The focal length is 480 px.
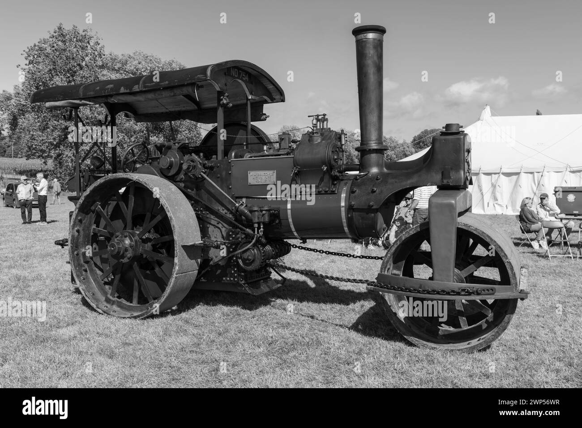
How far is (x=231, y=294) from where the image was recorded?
6047mm

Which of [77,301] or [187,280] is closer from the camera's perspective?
[187,280]

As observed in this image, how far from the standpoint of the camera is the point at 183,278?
4758 millimetres

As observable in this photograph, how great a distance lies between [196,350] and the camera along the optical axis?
4266 mm

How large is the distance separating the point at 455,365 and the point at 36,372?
336cm

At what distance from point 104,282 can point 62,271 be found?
2158 millimetres

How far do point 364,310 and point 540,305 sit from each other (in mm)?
2114

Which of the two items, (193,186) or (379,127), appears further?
(193,186)

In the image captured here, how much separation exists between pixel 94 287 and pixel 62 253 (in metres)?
4.52

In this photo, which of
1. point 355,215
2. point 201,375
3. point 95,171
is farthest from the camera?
point 95,171

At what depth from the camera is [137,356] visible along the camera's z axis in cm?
412

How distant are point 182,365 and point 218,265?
1.44 m

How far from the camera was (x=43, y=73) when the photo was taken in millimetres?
28234

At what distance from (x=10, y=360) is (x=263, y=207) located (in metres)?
2.61

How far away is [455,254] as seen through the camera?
12.7ft

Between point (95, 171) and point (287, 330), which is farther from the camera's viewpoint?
point (95, 171)

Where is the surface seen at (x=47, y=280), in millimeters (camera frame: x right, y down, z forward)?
(-3553, 977, 6945)

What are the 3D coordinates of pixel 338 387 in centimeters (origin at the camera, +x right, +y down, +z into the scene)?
(36, 130, 355)

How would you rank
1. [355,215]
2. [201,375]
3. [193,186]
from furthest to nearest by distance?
[193,186] > [355,215] > [201,375]

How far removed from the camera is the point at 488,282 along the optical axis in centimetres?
480

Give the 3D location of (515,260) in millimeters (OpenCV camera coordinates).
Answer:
(1850, 385, 3918)

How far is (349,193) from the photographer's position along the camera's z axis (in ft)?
14.7
